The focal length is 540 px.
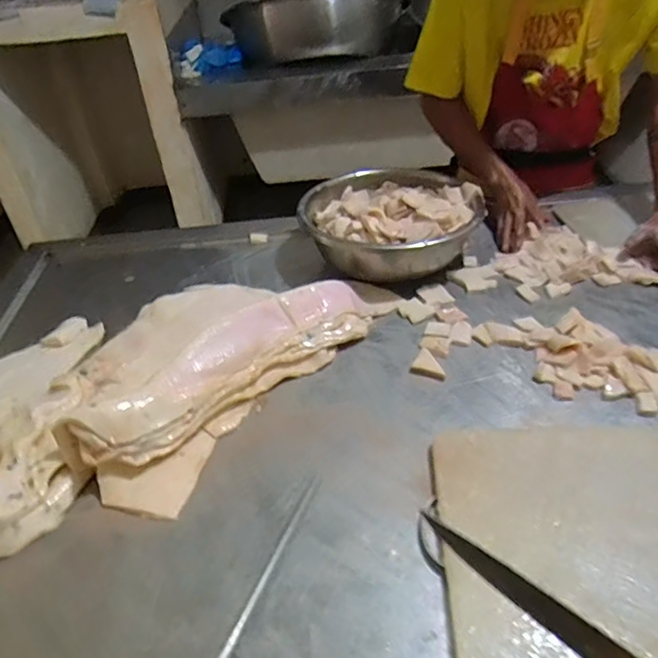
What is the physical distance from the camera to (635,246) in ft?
3.21

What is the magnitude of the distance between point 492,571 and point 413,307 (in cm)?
56.1

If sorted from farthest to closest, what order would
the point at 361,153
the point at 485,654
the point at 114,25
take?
the point at 361,153 → the point at 114,25 → the point at 485,654

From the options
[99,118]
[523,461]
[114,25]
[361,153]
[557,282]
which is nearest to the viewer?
[523,461]

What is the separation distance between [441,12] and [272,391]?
763 mm

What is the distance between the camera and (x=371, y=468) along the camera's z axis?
0.72 m

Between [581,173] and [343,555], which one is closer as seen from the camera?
[343,555]

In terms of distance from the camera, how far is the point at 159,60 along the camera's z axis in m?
1.73

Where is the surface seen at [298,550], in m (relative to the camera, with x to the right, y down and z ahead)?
(-0.035, 0.255, 0.626)

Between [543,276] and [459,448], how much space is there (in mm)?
429

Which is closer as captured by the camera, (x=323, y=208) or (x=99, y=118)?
(x=323, y=208)

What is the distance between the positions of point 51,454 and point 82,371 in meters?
0.17

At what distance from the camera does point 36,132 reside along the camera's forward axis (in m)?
2.12

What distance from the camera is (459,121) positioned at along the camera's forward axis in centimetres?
112.8

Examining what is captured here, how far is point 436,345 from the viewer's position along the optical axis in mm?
863

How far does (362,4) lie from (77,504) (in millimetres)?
1829

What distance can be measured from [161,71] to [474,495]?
1.65m

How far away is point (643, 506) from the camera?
23.81 inches

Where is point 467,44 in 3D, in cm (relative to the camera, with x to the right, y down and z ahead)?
(26.1, -53.6, 102.7)

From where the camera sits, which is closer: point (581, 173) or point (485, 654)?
point (485, 654)

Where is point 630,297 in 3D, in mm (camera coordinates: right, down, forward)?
(519, -54, 936)

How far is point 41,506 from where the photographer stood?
66.9 cm

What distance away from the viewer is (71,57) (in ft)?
7.01
